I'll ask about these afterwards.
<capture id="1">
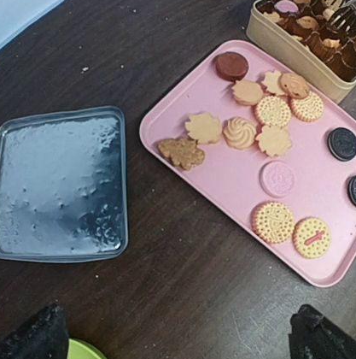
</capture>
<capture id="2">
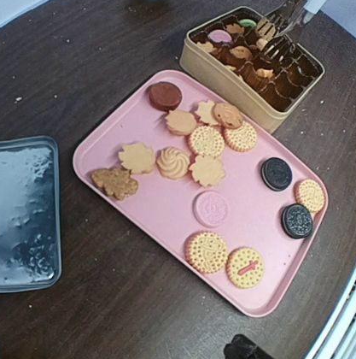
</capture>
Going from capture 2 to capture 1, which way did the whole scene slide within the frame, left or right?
right
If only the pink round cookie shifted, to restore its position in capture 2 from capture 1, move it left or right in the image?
left
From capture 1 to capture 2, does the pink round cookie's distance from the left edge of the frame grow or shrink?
shrink
